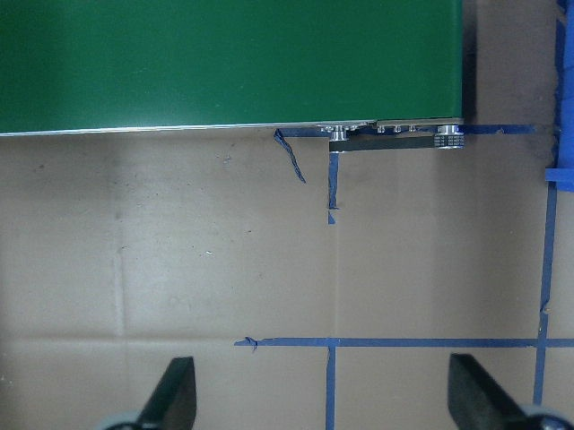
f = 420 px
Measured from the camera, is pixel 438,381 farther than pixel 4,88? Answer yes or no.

yes

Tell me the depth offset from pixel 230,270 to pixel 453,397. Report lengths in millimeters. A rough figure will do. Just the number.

-336

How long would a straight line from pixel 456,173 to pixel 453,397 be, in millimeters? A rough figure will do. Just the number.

356

